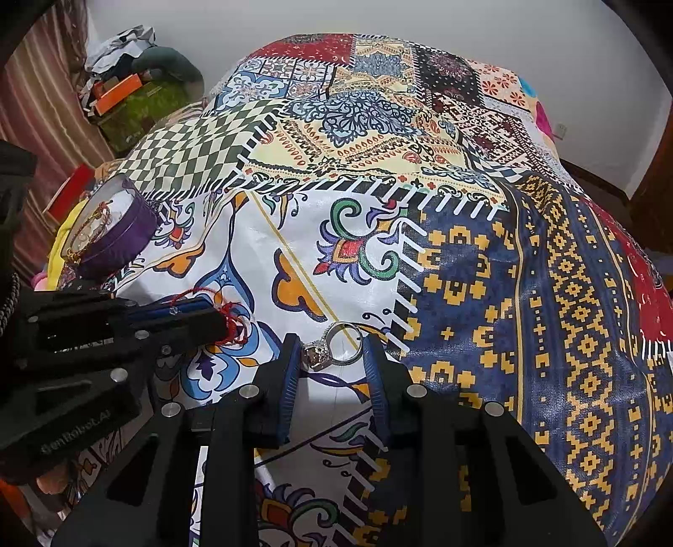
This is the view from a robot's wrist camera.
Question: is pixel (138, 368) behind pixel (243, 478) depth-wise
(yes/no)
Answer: Yes.

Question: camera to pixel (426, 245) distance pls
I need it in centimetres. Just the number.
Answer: 12.5

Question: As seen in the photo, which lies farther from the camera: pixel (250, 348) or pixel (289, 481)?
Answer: pixel (250, 348)

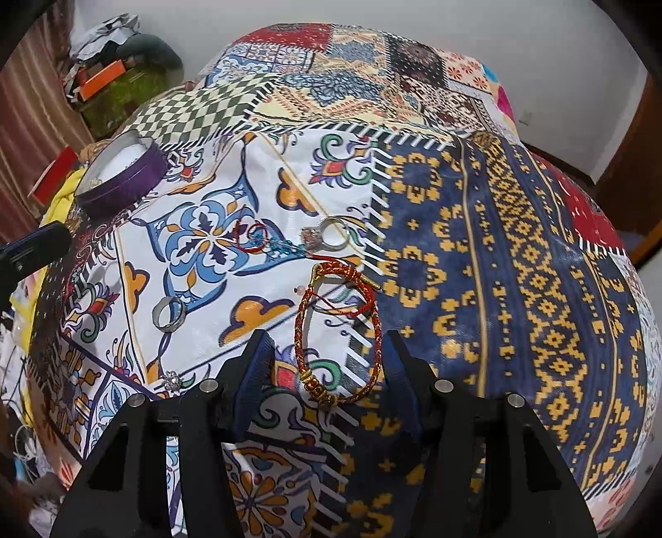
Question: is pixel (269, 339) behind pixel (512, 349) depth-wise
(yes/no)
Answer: Yes.

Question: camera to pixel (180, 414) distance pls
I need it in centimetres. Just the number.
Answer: 6.0

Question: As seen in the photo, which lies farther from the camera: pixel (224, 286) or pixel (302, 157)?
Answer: pixel (302, 157)

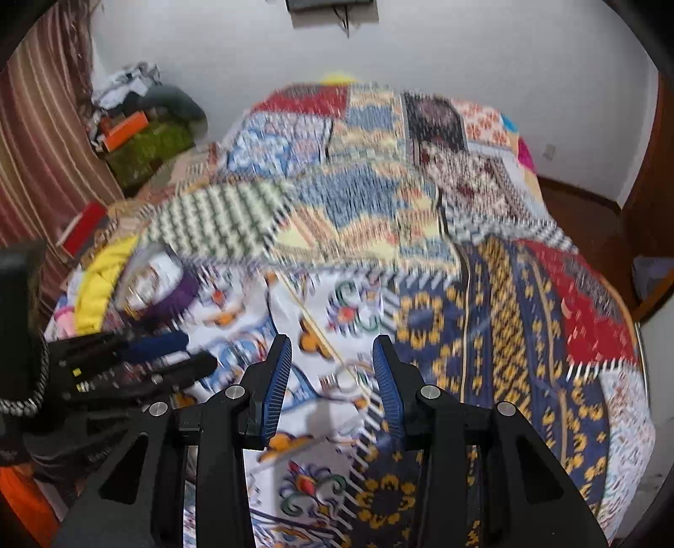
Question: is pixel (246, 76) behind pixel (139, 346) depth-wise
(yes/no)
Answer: Yes.

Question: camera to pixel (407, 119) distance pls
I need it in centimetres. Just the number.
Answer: 49.3

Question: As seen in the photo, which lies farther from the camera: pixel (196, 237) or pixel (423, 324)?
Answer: pixel (196, 237)

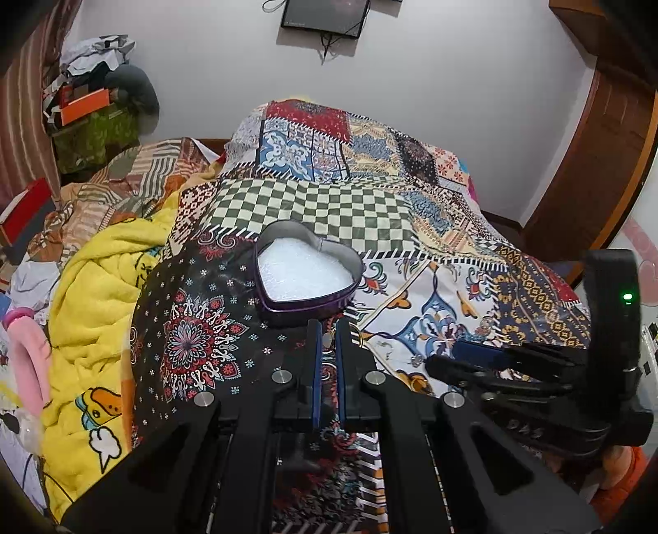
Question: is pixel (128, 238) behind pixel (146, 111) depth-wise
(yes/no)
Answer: No.

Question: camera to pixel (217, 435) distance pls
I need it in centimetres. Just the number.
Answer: 5.6

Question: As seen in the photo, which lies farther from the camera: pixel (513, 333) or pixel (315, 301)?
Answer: pixel (513, 333)

